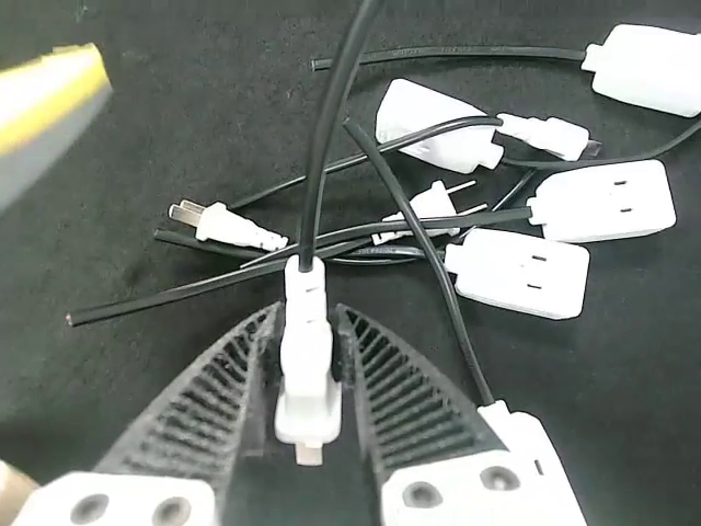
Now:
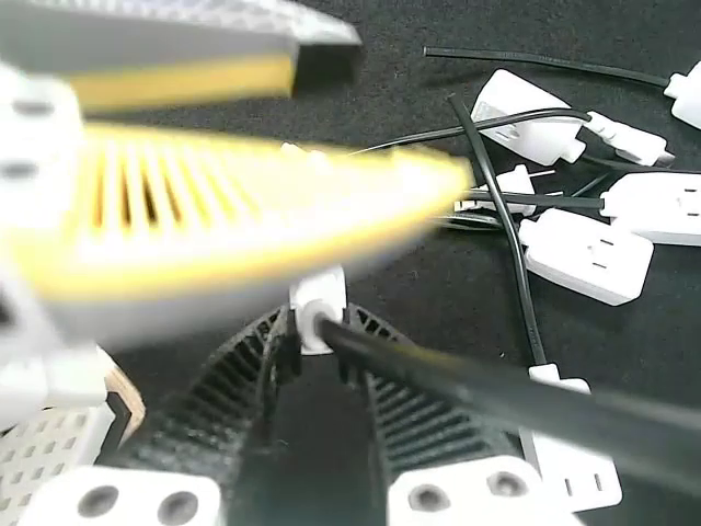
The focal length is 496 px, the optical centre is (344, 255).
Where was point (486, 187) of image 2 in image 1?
[402, 216]
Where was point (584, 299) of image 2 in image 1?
[524, 317]
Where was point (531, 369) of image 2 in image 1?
[480, 410]
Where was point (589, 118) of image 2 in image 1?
[501, 122]
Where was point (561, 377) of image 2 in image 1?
[511, 411]
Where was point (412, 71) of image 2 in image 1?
[306, 87]
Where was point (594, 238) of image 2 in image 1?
[525, 255]
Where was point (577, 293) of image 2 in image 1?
[516, 311]
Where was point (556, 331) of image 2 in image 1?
[501, 358]
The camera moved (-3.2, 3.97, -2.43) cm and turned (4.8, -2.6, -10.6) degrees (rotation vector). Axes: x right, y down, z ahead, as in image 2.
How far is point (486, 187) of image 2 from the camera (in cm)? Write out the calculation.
Match in image 1: (402, 216)
Lens distortion: small
Corrected for the turn = (402, 216) rotated by (-4.8, 2.6, 10.6) degrees = (427, 271)
Shift in y = 271 - 187 = 84 px
Pixels from centre = 271 - 255 = 16 px
Depth = (focal length · move down - pixels from centre · move ahead) / shift = (496 · 3.97 - 16 · (-2.43)) / 84 = (1969.12 - (-38.88)) / 84 = 2008 / 84 = 23.9 cm
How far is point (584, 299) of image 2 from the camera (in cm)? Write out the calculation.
Match in image 1: (524, 317)
Lens distortion: small
Corrected for the turn = (524, 317) rotated by (-4.8, 2.6, 10.6) degrees = (534, 397)
Shift in y = 397 - 299 = 98 px
Pixels from centre = 397 - 255 = 142 px
Depth = (focal length · move down - pixels from centre · move ahead) / shift = (496 · 3.97 - 142 · (-2.43)) / 98 = (1969.12 - (-345.06)) / 98 = 2314.18 / 98 = 23.6 cm
